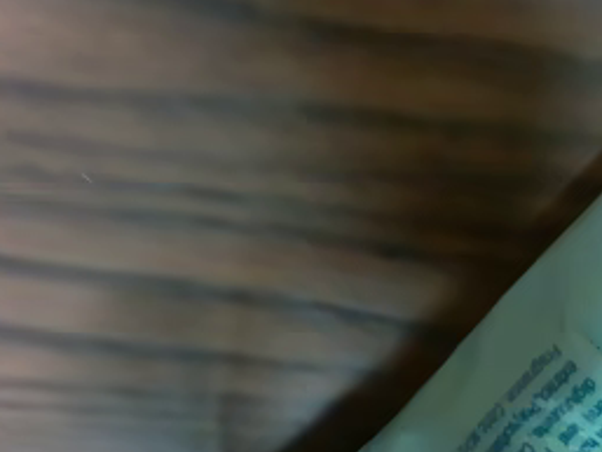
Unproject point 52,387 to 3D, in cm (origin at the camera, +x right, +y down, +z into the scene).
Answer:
(-3.2, 2.2, 10.8)

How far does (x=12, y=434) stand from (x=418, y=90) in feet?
0.237

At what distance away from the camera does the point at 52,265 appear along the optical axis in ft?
0.338

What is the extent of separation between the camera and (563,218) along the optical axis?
9.1cm

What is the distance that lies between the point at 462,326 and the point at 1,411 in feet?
0.208

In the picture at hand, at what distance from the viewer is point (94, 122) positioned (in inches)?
3.82

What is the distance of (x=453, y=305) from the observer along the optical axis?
0.096m

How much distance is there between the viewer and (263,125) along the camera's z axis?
94 millimetres

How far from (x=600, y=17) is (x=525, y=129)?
15mm

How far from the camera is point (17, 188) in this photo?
0.331 ft

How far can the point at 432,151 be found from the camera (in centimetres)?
9.1

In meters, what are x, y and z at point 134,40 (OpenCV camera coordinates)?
(-0.018, -0.021, 0.094)

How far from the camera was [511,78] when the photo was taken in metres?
0.088

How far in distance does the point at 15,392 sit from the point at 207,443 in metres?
0.026

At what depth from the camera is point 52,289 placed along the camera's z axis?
104 mm

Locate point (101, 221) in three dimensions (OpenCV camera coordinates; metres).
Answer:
(-0.024, 0.000, 0.100)

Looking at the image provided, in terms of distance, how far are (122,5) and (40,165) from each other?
2.2 centimetres

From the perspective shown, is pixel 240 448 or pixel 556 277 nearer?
pixel 556 277

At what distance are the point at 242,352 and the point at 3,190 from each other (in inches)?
1.36
